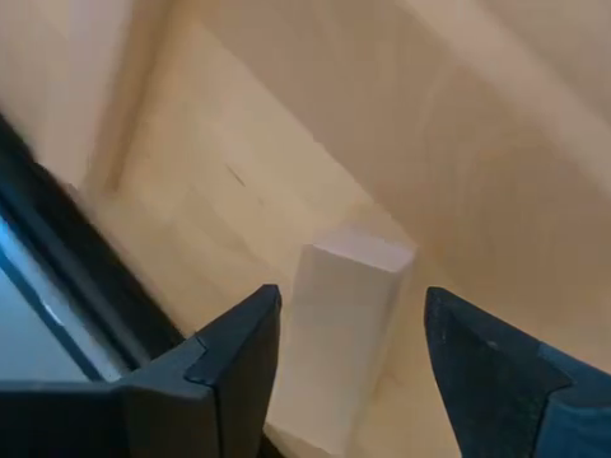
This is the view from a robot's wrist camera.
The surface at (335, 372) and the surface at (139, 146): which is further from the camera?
surface at (139, 146)
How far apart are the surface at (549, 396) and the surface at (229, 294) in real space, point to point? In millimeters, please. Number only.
133
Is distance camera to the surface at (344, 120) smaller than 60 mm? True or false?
false
